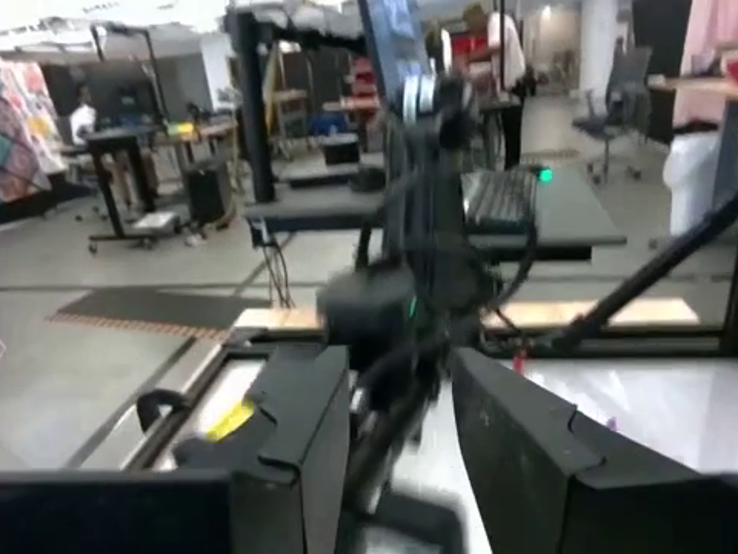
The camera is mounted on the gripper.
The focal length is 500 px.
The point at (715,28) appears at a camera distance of 3.23 m.
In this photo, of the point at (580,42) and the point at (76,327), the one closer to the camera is the point at (76,327).
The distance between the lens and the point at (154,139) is 4.29 m.
